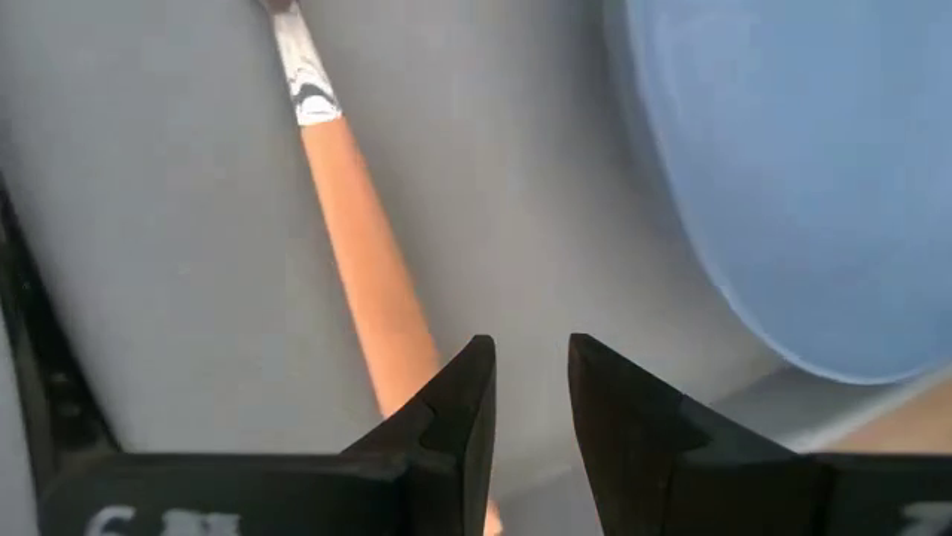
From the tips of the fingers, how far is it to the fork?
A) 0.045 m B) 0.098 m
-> A
